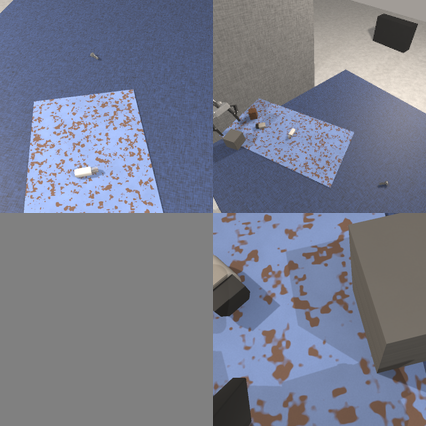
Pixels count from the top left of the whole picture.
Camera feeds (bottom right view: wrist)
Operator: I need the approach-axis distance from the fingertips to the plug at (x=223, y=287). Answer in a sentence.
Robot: The fingertips would come level with the plug at (x=223, y=287) after a forward move of 6.3cm.
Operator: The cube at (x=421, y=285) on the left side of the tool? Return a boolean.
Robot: false
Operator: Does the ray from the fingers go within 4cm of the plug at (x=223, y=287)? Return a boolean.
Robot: false
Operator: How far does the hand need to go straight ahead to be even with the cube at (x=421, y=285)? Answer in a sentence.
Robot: In the gripper's forward direction, the gap from the tips to the cube at (x=421, y=285) measures 0.9cm.
